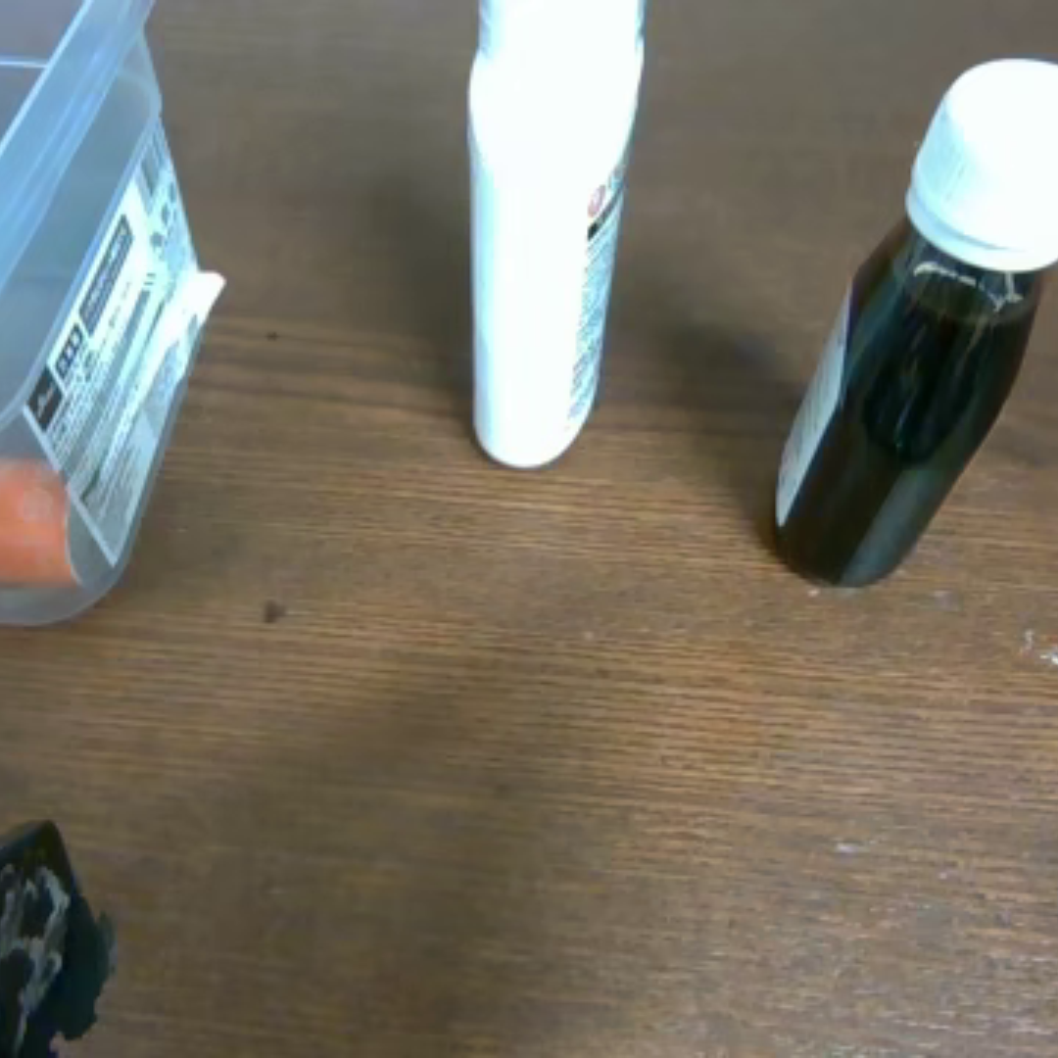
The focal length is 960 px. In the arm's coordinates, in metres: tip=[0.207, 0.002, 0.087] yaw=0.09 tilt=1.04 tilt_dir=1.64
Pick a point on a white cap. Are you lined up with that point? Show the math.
White cap: pixel (1027, 148)
Going straight down, the gripper lands at: (511, 1021)
Error right in the picture ~ 0.077 m
Error up in the picture ~ 0.109 m
Picture right, in the arm's axes = (cos(yaw), sin(yaw)) = (cos(0.09), sin(0.09)) = (0.996, 0.090)
Picture up, in the arm's axes = (-sin(yaw), cos(yaw)) = (-0.090, 0.996)
Move = error right * picture right + error up * picture up = 0.077 * (0.996, 0.090) + 0.109 * (-0.090, 0.996) = (0.067, 0.115) m
Target = tip + move = (0.207, 0.002) + (0.067, 0.115) = (0.274, 0.117) m
Length of the move = sqrt(0.067**2 + 0.115**2) = 0.133 m
Lined up (within 0.02 m)? 0.133 >= 0.02, so no
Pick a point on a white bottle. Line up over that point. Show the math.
White bottle: pixel (551, 254)
Going straight down, the gripper lands at: (511, 1021)
Error right in the picture ~ 0.004 m
Error up in the picture ~ 0.127 m
Picture right, in the arm's axes = (cos(yaw), sin(yaw)) = (cos(0.09), sin(0.09)) = (0.996, 0.090)
Picture up, in the arm's axes = (-sin(yaw), cos(yaw)) = (-0.090, 0.996)
Move = error right * picture right + error up * picture up = 0.004 * (0.996, 0.090) + 0.127 * (-0.090, 0.996) = (-0.007, 0.127) m
Target = tip + move = (0.207, 0.002) + (-0.007, 0.127) = (0.200, 0.129) m
Length of the move = sqrt((-0.007)**2 + 0.127**2) = 0.127 m
Lined up before moving (within 0.02 m)? 0.127 >= 0.02, so no
